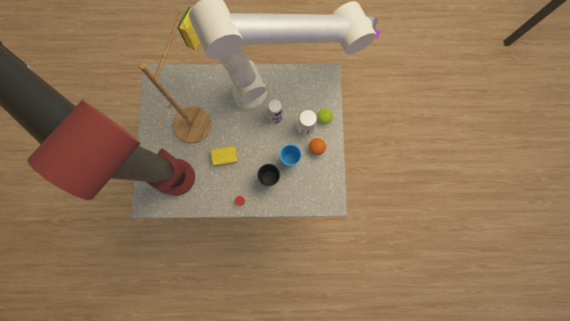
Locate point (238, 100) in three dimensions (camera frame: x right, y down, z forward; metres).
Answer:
(-0.175, -0.226, 1.327)

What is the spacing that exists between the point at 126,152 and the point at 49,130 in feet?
0.36

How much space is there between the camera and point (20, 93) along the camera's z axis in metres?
0.55

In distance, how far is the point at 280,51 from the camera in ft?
7.60

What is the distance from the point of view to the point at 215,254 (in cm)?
206.3

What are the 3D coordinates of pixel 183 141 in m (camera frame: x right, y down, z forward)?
(-0.385, -0.071, 1.323)

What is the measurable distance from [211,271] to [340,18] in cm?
160.7

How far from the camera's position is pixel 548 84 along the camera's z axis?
7.545 ft

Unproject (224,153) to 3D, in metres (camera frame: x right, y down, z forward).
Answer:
(-0.226, -0.027, 1.295)

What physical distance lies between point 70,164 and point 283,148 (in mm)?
815

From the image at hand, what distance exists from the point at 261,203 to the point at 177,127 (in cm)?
43.0

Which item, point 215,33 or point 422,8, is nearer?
point 215,33

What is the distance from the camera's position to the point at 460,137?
2221 mm

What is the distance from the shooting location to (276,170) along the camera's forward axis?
125.7cm

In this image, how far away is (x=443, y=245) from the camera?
6.866ft

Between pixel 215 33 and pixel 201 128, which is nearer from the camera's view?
pixel 215 33

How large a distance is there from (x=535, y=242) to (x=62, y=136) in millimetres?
2493

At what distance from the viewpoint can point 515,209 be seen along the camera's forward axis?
214.1 cm

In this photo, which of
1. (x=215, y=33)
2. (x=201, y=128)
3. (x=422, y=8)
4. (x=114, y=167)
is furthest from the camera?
(x=422, y=8)

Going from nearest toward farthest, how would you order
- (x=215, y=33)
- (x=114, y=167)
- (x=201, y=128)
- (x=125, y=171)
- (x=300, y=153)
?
(x=114, y=167) < (x=125, y=171) < (x=215, y=33) < (x=300, y=153) < (x=201, y=128)

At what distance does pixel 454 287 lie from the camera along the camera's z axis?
2048 millimetres

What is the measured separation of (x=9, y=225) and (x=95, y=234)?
0.51 m

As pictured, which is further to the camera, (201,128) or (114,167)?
(201,128)
